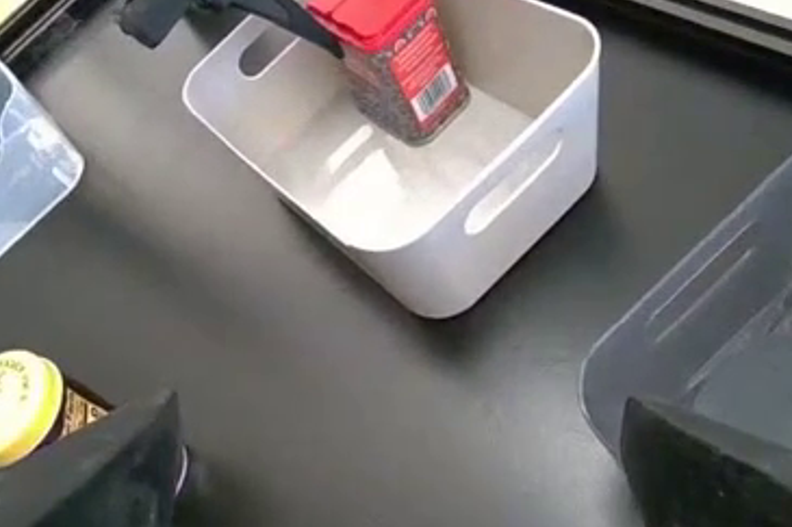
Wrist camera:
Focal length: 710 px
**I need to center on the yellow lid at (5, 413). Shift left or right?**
left

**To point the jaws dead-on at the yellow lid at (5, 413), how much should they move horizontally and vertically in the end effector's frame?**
left by 150 millimetres, down by 88 millimetres

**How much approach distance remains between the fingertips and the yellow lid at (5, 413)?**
159 millimetres

